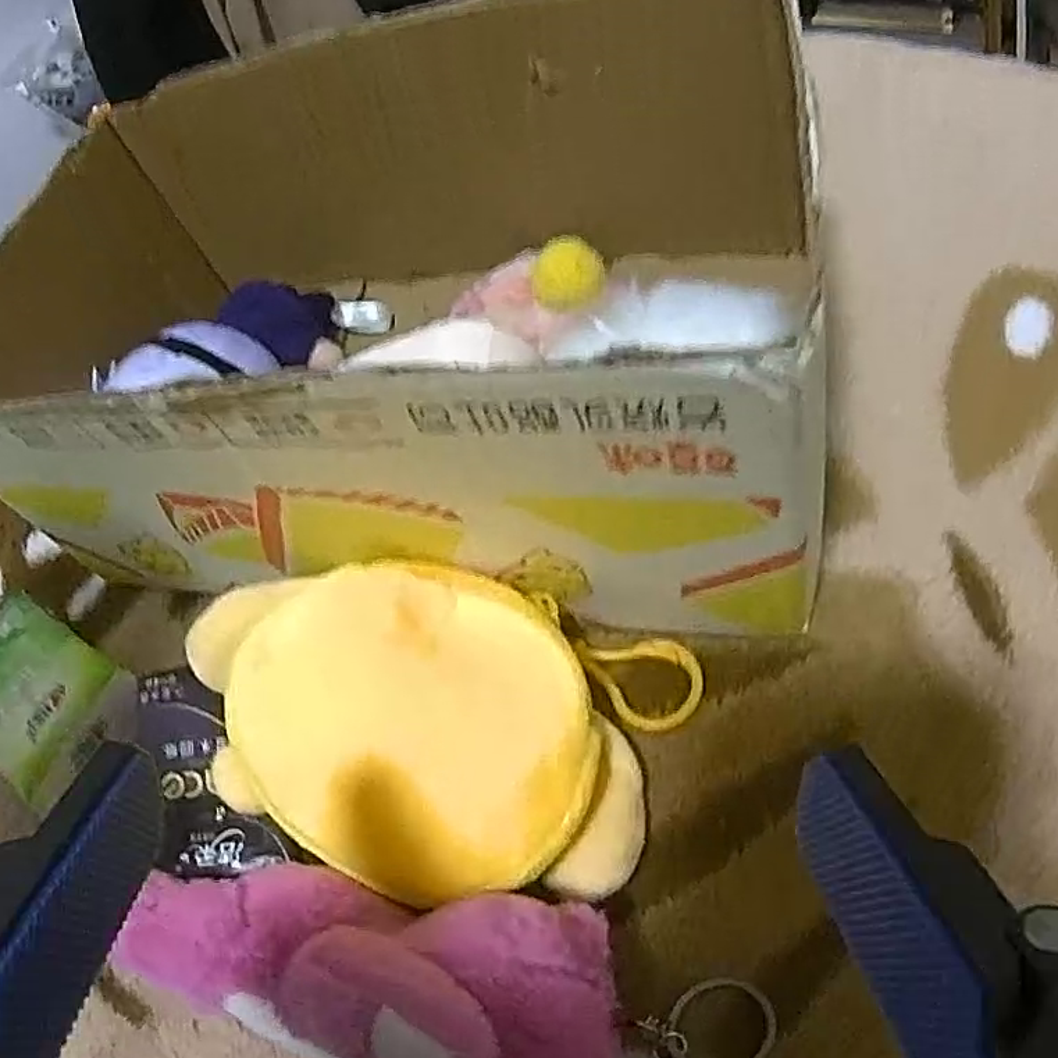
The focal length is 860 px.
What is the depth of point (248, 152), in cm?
28.1
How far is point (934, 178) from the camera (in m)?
0.287
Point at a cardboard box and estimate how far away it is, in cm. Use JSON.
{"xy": [417, 149], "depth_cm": 26.9}
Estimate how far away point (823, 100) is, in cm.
33.8
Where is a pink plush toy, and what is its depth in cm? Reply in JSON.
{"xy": [480, 1008], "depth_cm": 13.3}
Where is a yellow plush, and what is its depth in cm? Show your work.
Location: (410, 713)
Endpoints: (228, 745), (606, 723)
Apparent size = √((606 - 228)² + (745 - 723)²) = 379 px
Real size ≈ 8.5 cm
Distance from the camera = focal length × real size / apparent size = 860 × 8.5 / 379 = 19.3 cm
